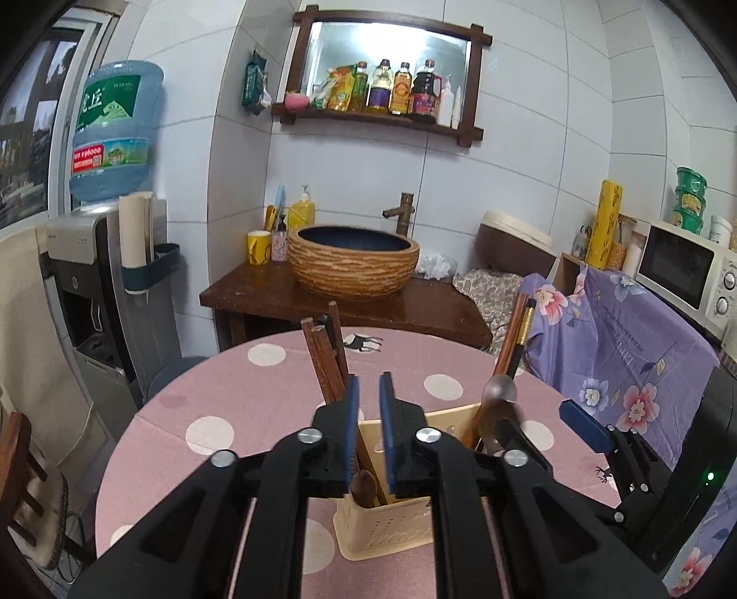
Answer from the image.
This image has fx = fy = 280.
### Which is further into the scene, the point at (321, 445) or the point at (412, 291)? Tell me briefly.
I think the point at (412, 291).

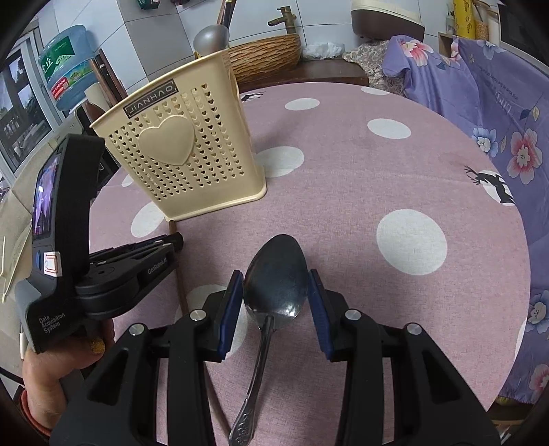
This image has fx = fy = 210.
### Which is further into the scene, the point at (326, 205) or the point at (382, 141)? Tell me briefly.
I think the point at (382, 141).

